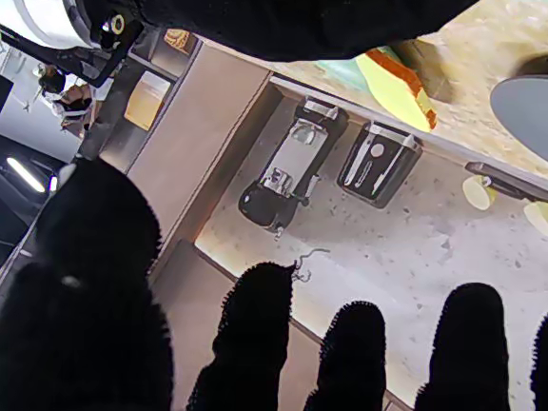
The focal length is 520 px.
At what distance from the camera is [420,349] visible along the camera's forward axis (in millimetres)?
638

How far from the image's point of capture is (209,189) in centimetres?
88.3

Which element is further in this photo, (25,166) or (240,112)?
(25,166)

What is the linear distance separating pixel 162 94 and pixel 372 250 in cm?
55.7

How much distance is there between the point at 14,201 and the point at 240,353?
5567 mm

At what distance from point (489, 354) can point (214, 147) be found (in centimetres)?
82.0

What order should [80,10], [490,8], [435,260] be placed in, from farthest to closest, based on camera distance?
1. [435,260]
2. [490,8]
3. [80,10]

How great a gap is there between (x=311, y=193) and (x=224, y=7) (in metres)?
0.59

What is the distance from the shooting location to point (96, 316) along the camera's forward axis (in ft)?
0.23

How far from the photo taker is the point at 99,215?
84mm

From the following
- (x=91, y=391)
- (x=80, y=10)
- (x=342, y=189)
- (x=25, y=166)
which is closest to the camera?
(x=91, y=391)

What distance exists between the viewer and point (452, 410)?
0.367ft

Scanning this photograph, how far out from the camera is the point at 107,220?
83 millimetres

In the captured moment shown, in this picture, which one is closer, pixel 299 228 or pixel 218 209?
pixel 299 228

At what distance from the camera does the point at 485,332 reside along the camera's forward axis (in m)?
0.13

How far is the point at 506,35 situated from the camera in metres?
0.35

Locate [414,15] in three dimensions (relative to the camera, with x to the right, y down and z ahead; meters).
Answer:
(0.056, -0.074, 0.209)

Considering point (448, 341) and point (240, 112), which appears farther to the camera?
point (240, 112)

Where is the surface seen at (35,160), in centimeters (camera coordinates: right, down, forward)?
(-224.9, -41.6, 503.5)

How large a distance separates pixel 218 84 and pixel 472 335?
89.8 cm

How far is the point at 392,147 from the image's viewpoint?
2.442ft

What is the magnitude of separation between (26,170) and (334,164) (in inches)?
205.20

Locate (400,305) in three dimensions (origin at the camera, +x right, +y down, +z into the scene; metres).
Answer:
(0.166, 0.132, 0.669)
